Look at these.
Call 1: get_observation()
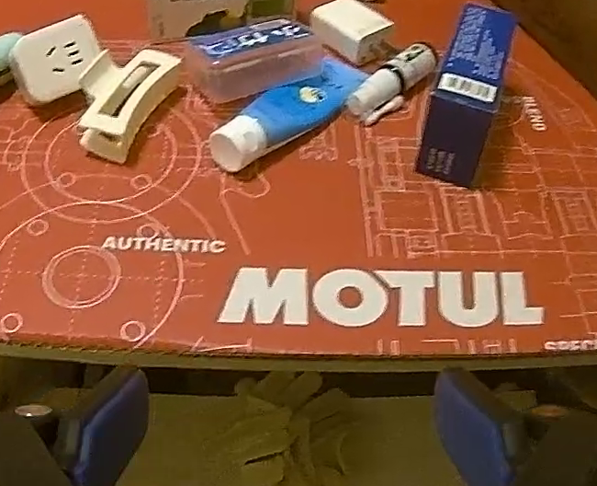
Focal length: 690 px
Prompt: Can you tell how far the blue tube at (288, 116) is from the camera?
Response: 42.6 centimetres.

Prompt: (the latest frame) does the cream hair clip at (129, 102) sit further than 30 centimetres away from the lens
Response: Yes.

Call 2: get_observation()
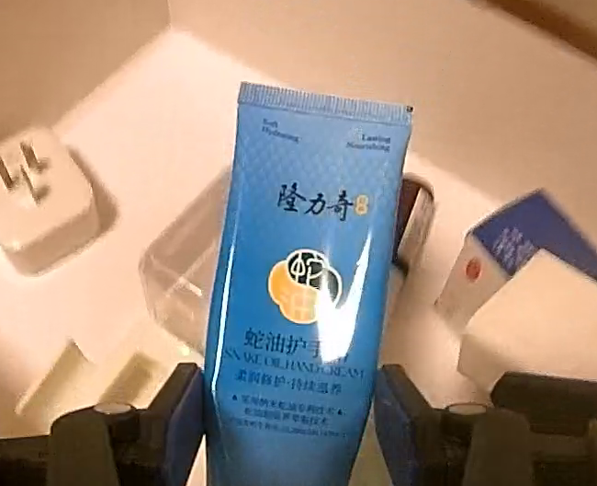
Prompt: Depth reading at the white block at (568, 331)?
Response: 16.6 centimetres or so.

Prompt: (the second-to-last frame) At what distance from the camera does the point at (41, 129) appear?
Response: Estimated at 42.8 centimetres.

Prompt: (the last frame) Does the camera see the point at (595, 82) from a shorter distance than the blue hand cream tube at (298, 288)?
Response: No.

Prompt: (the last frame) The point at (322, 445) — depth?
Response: Its depth is about 14.0 centimetres.

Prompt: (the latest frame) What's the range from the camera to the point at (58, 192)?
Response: Somewhere near 28.4 centimetres.

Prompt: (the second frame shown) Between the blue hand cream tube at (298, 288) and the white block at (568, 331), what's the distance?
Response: About 7.4 centimetres apart.

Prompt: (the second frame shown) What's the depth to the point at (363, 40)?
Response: The depth is 29.9 centimetres.

